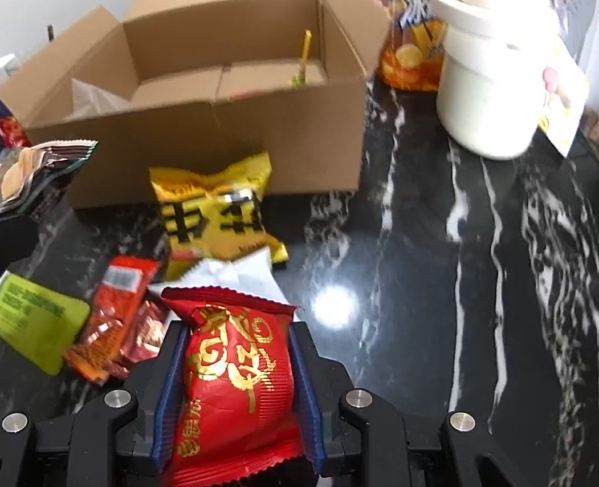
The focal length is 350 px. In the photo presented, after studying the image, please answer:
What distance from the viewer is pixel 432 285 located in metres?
0.201

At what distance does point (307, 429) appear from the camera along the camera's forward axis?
7.6 centimetres

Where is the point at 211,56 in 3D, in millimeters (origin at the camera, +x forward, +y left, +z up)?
(372, 99, 228)

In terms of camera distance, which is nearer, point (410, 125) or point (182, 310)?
point (182, 310)

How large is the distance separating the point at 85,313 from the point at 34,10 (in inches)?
20.45

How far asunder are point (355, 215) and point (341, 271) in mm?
46

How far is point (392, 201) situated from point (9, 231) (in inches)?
8.97

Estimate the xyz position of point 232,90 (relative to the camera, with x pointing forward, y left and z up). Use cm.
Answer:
(33.9, 6.6, 16.0)

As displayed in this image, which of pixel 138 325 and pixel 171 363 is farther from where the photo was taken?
pixel 138 325

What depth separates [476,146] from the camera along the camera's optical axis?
265 mm

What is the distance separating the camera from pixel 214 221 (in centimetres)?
18.7

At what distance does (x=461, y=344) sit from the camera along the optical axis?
0.582 feet

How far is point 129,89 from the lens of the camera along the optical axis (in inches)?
13.78

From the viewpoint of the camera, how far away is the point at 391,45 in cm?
30.2

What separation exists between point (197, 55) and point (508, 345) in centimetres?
42.3

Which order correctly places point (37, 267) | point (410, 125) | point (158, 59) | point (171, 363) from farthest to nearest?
point (158, 59), point (410, 125), point (37, 267), point (171, 363)

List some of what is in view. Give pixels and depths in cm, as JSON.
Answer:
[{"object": "yellow bag", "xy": [217, 210], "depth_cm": 18.5}, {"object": "red packet", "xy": [237, 381], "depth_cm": 8.9}]

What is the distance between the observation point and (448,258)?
212 mm
